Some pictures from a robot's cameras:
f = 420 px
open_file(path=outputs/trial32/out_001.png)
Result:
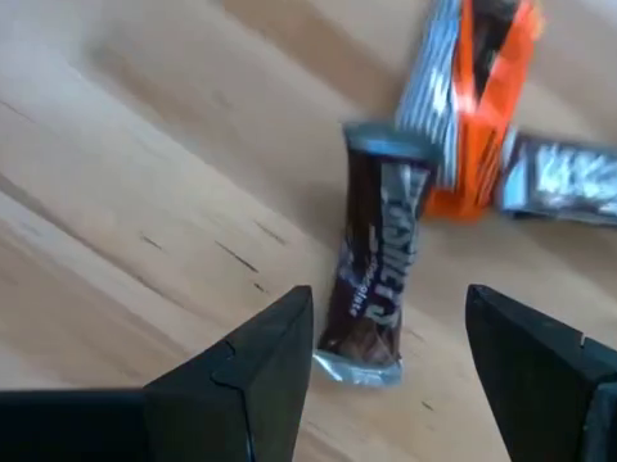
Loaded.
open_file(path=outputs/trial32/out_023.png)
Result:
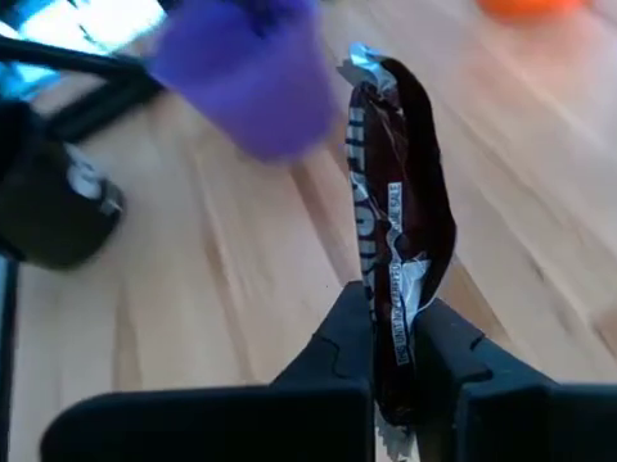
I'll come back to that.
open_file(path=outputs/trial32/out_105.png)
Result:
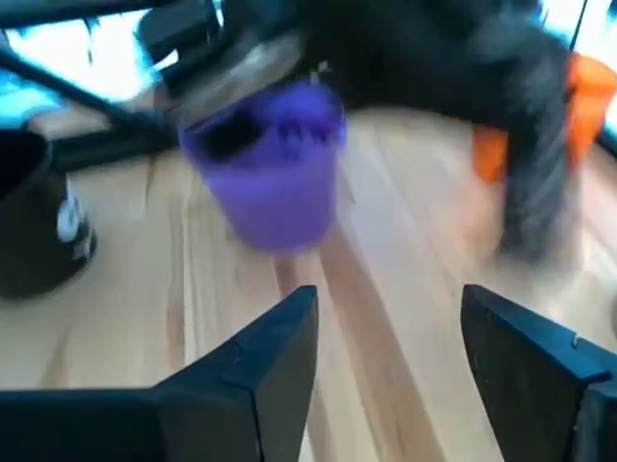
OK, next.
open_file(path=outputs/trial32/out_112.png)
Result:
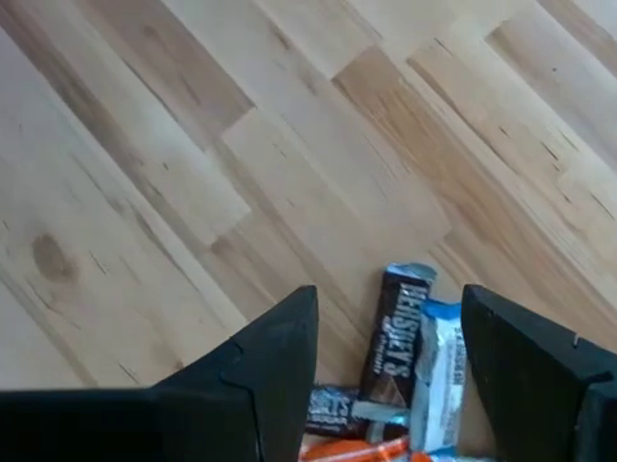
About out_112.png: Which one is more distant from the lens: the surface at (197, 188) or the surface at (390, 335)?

The surface at (197, 188).

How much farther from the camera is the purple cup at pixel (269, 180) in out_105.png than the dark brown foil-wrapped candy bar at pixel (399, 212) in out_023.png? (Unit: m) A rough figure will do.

0.26 metres.

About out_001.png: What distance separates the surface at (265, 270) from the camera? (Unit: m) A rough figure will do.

About 0.15 metres.

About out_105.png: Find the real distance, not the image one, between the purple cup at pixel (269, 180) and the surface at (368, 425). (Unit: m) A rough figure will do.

About 0.20 metres.

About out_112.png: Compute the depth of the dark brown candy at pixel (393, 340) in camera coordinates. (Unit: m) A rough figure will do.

About 0.22 metres.

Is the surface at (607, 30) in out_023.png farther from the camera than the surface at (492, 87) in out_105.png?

Yes.

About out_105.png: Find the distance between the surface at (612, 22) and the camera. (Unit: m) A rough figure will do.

About 2.51 metres.

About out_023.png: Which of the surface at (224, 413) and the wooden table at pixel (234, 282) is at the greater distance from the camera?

The wooden table at pixel (234, 282).

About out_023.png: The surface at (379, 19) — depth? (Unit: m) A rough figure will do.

About 0.46 metres.

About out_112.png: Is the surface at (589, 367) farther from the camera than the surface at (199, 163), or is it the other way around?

The surface at (199, 163).

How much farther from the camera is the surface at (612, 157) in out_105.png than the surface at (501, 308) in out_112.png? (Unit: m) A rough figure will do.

0.37 metres.

